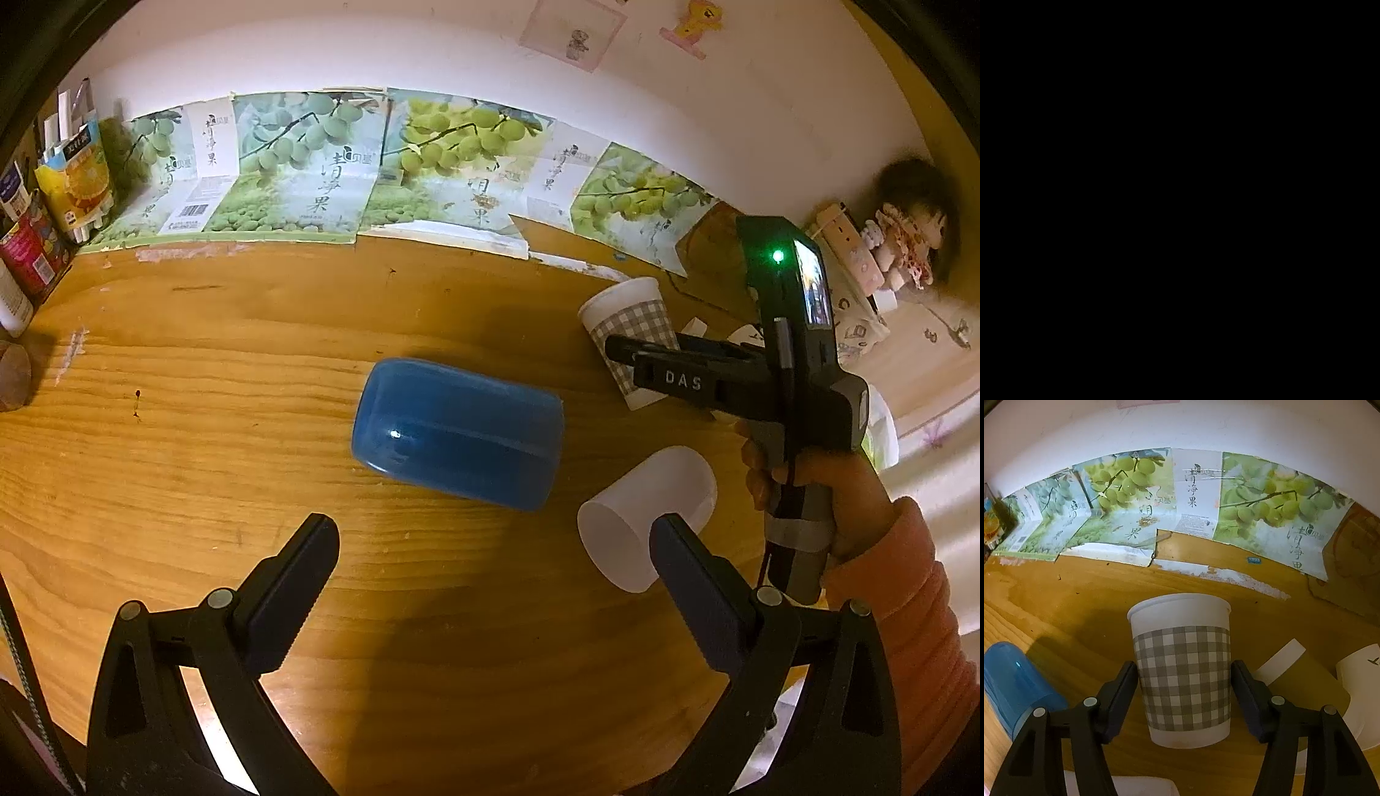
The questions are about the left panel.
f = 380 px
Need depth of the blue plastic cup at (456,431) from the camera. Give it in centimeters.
Its depth is about 17.4 centimeters.
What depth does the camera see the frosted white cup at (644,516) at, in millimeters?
Close to 186 millimeters.
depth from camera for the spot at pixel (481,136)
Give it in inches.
Around 11.2 inches.
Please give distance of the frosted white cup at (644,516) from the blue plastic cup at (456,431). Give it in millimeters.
~110 millimeters
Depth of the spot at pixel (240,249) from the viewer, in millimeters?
Close to 241 millimeters.
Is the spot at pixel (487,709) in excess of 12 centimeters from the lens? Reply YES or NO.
YES
